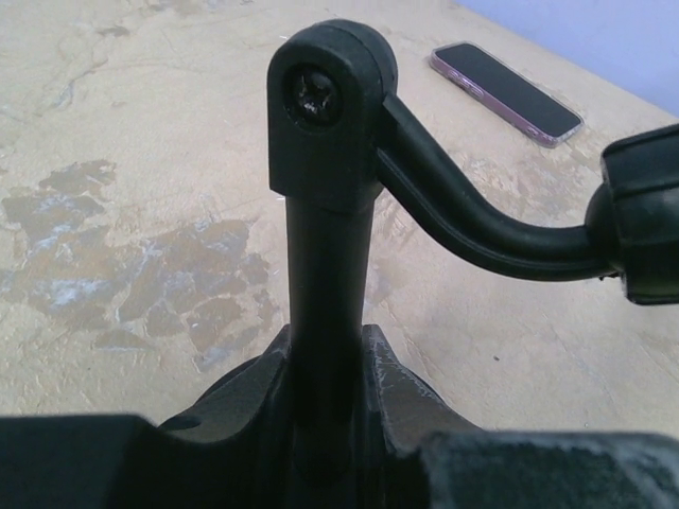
Can you measure the point at 481,143 to the point at 418,410 in centimeters?
33.2 centimeters
depth from camera for the point at 464,240
Answer in centimeters.
8.0 centimeters
How far is the point at 485,259 from me, looking through this camera in centimeters?
8.2 centimeters
distance camera the point at 132,209
Answer in centimeters.
24.7 centimeters
Compare the depth of the point at 418,410 and the point at 481,143; which is closer to the camera?
the point at 418,410
What is the distance between the camera and the point at 567,147 in centimeters?
40.2 centimeters
